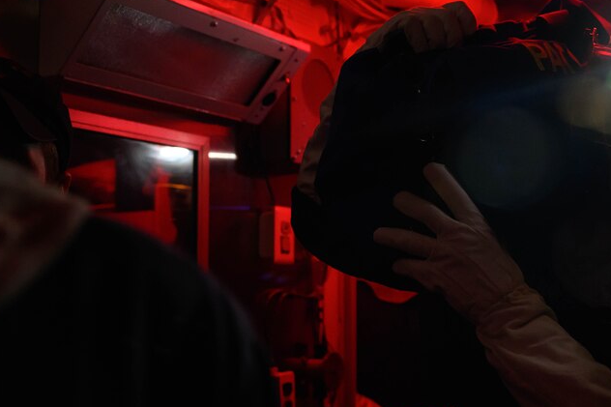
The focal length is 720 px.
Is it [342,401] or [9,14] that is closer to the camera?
[9,14]

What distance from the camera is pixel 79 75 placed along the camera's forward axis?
2361mm

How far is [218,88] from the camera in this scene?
284cm

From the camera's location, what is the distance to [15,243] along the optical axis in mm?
515

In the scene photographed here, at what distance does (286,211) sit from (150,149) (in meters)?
0.73

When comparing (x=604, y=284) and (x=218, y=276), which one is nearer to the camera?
(x=604, y=284)

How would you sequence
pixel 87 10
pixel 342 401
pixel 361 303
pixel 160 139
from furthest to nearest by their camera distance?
pixel 361 303
pixel 342 401
pixel 160 139
pixel 87 10

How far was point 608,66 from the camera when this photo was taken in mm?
1526

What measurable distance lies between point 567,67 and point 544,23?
0.54ft

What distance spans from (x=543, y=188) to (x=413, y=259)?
0.34 m

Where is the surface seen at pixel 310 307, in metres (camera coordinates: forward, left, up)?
(3.51, -0.03, -0.51)

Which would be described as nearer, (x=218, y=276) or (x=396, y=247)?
(x=396, y=247)

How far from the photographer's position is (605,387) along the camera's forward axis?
1.40m

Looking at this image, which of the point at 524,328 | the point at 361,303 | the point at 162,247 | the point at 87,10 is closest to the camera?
the point at 162,247

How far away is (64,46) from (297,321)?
1698mm

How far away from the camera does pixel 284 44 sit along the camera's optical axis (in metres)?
2.82

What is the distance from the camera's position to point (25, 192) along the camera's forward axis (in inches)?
21.5

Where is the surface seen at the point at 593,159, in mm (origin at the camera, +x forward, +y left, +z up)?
(1675, -696, 105)

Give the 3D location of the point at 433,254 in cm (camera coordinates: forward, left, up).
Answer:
(155, -28, -11)

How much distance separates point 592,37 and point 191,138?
5.65ft

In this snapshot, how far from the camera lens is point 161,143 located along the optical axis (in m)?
2.77

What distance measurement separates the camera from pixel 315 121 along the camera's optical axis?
10.9 ft

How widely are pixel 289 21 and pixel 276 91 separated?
48 centimetres
